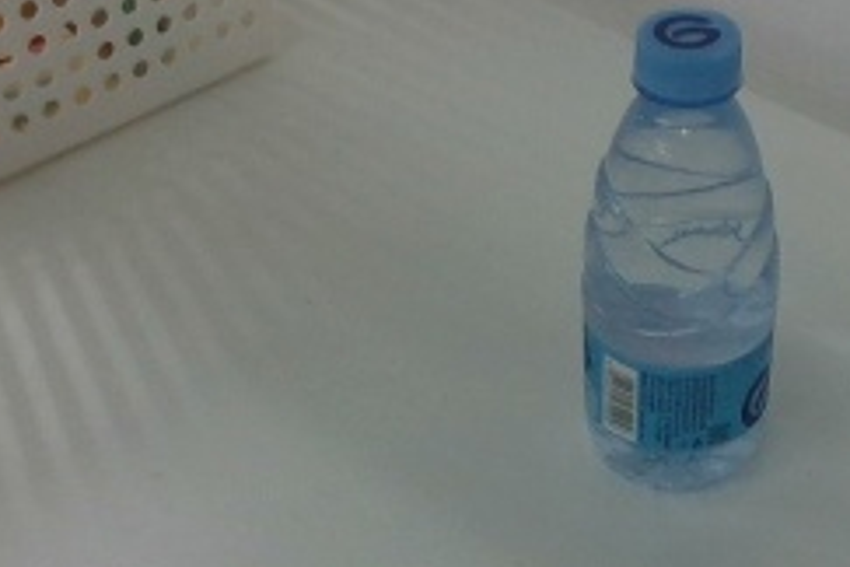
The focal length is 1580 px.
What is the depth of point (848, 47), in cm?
77.8
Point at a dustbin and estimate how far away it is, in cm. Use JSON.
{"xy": [22, 33], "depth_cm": 67.0}
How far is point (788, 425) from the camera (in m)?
0.60
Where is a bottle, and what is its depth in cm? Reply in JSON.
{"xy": [680, 257], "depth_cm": 50.5}
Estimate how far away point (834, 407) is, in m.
0.61
